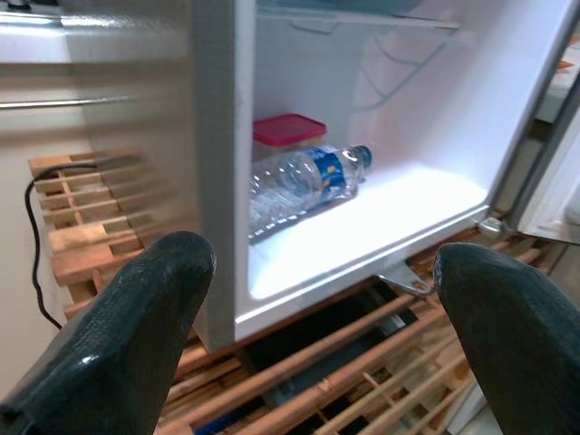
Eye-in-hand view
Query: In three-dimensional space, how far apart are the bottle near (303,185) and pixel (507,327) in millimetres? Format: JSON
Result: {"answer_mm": 289}
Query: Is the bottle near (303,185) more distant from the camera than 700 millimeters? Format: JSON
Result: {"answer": false}
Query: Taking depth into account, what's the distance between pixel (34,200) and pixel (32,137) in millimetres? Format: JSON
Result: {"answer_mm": 90}
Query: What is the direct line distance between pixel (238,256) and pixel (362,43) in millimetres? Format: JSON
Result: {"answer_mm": 358}
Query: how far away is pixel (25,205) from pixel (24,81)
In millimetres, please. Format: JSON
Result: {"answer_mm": 170}
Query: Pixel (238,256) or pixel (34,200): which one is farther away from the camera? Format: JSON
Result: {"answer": "pixel (34,200)"}
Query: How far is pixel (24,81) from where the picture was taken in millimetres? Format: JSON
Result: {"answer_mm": 449}
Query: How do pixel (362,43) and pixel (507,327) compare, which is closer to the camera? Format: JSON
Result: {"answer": "pixel (507,327)"}
